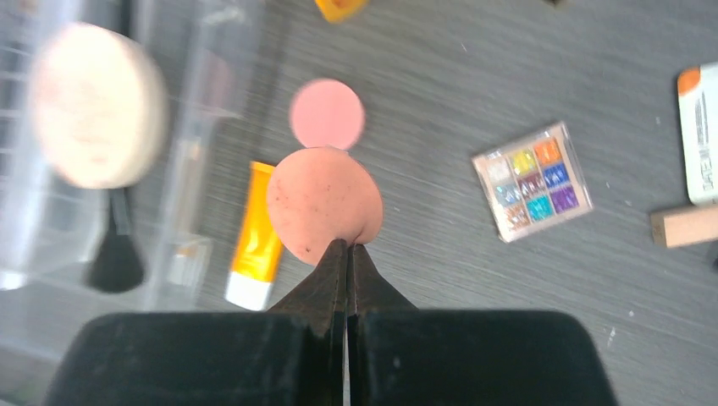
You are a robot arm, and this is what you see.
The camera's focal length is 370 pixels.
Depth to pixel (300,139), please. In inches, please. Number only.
10.9
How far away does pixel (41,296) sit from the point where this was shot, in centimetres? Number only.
33.0
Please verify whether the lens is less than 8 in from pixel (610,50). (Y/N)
N
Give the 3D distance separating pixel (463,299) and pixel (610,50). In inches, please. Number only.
8.6
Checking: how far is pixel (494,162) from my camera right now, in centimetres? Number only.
28.1
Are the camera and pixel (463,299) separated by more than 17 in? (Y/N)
N
